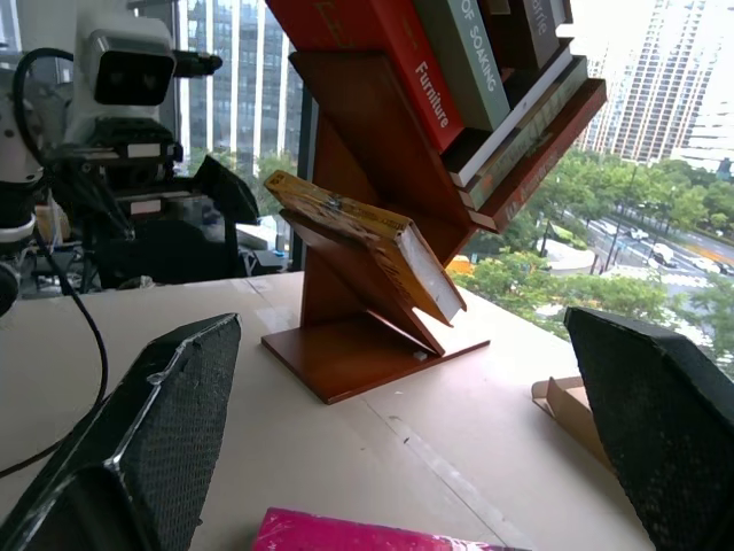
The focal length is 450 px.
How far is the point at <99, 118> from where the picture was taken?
27.5 cm.
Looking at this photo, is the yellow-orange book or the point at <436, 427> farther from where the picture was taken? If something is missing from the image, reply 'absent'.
The point at <436, 427>.
